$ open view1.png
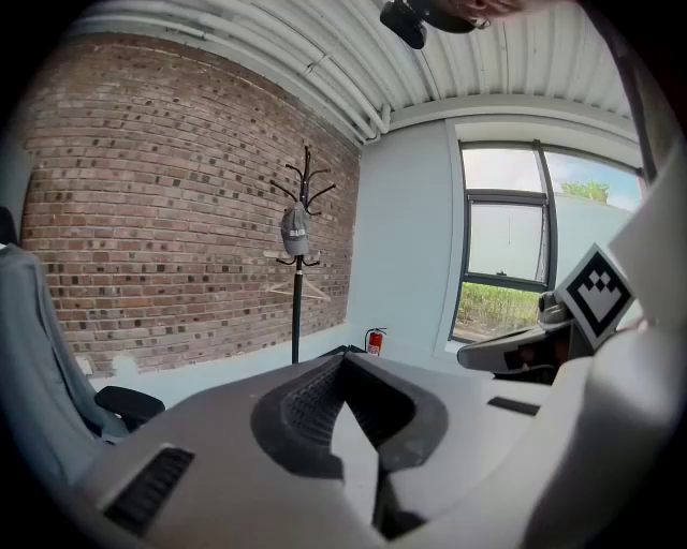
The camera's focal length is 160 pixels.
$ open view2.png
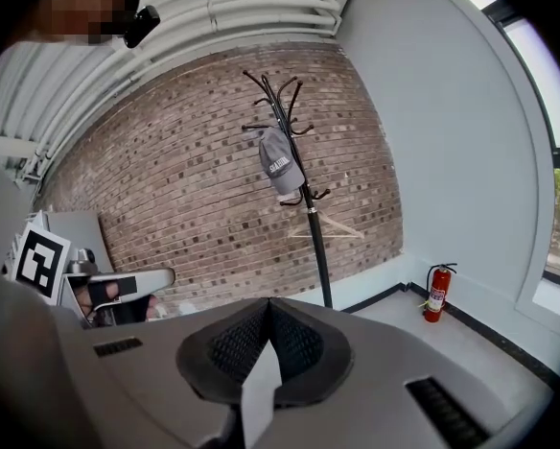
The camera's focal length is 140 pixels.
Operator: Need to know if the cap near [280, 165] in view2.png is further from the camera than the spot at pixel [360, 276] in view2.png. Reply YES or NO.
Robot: NO
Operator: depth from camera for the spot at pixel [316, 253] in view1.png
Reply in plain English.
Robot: The depth is 1.5 m.
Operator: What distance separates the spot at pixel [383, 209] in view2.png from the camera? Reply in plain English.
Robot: Somewhere near 1.1 m.
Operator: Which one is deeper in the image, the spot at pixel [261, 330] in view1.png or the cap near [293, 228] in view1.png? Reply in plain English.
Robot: The spot at pixel [261, 330] in view1.png is deeper.
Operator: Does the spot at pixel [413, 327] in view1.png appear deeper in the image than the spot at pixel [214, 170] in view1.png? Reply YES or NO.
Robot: YES
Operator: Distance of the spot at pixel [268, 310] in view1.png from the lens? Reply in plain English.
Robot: Looks like 1.2 m.
